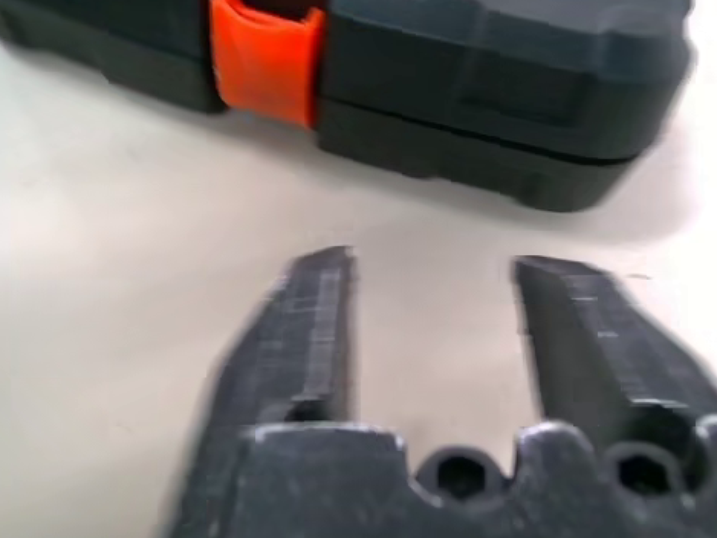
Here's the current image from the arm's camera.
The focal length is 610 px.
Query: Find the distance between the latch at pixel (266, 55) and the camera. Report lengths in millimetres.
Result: About 164 mm.
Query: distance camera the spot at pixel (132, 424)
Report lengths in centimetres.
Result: Close to 14.3 cm.
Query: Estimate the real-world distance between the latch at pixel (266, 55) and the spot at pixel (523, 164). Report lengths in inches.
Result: About 3.1 in apart.
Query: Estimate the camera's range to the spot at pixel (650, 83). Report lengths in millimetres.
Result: Close to 158 mm.
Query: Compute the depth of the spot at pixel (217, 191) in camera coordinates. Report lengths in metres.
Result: I'd say 0.182 m.
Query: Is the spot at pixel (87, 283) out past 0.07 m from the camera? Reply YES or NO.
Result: YES
